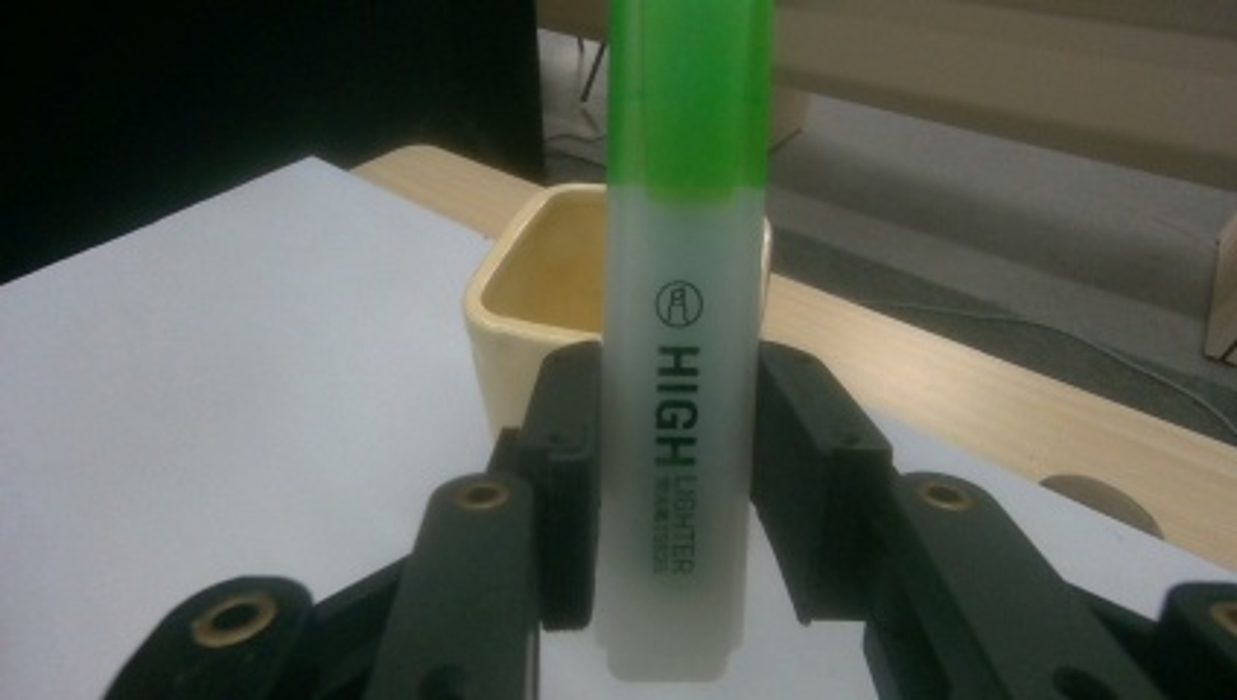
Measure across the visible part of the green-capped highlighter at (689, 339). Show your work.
Real size ≈ 2.2 cm
Edge pixels: (606, 337), (757, 341)
Size in pixels = √((757 − 606)² + (341 − 337)²) = 151 px
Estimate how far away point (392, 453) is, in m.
0.280
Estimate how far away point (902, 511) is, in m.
0.067
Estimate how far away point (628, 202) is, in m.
0.086
